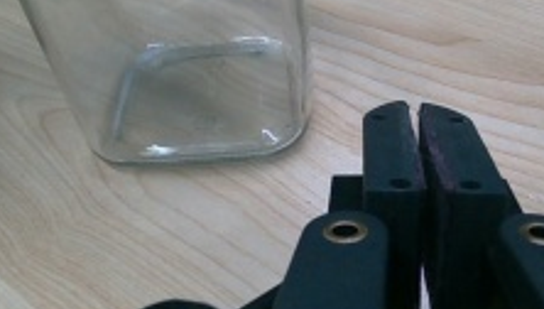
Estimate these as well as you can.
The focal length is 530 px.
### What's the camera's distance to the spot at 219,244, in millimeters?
It's 156 mm away.

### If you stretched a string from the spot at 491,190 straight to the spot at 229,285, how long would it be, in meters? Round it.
About 0.09 m.

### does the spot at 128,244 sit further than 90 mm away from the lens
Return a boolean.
true

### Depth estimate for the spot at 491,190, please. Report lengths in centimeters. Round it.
Looks like 7 cm.

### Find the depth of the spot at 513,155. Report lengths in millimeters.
164 mm or so.

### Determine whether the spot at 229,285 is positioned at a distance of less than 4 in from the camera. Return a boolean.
false

